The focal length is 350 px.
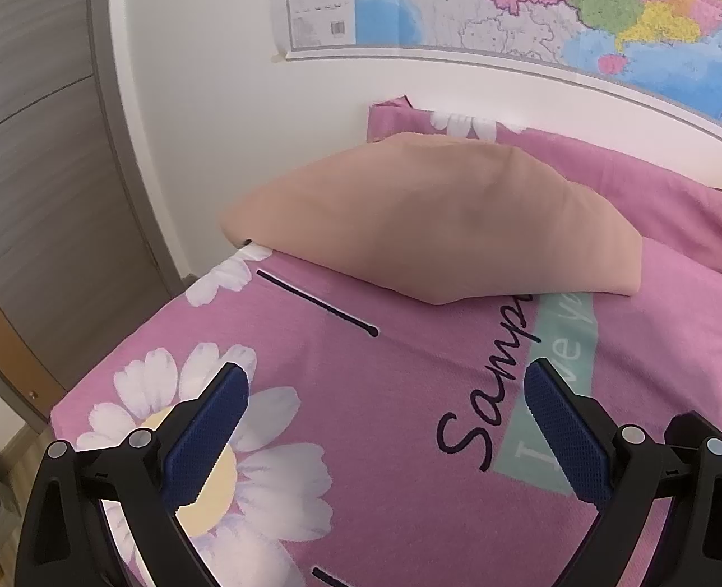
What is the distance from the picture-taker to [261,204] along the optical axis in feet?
0.913

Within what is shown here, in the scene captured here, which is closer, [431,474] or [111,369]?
[431,474]

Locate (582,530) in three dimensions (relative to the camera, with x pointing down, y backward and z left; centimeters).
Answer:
(11.4, -10.9, -10.0)

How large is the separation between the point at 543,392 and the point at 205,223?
0.888 metres

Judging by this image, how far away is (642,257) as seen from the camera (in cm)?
26.4

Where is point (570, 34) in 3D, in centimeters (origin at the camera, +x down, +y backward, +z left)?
(-29.2, -25.5, -23.5)

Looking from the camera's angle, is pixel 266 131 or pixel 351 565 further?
pixel 266 131

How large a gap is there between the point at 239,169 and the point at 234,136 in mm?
70

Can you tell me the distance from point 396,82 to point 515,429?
0.434m

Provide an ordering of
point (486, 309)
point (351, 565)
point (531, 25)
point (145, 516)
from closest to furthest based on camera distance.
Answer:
1. point (145, 516)
2. point (351, 565)
3. point (486, 309)
4. point (531, 25)

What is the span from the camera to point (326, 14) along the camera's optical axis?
0.381m

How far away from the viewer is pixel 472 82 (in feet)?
1.165

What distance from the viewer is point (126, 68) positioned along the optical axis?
62.5 cm

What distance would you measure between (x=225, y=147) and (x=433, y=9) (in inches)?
19.15

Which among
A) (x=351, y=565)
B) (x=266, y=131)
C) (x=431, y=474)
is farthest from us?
(x=266, y=131)

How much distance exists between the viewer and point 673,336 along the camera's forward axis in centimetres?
19.1

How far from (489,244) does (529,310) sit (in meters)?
0.058

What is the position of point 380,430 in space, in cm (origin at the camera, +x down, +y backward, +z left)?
(7.0, -16.8, -0.9)

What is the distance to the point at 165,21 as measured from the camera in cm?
50.8

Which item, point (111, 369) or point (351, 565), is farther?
point (111, 369)

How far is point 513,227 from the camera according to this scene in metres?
0.214

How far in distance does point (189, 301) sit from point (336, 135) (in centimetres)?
37.6

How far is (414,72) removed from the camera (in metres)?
0.383
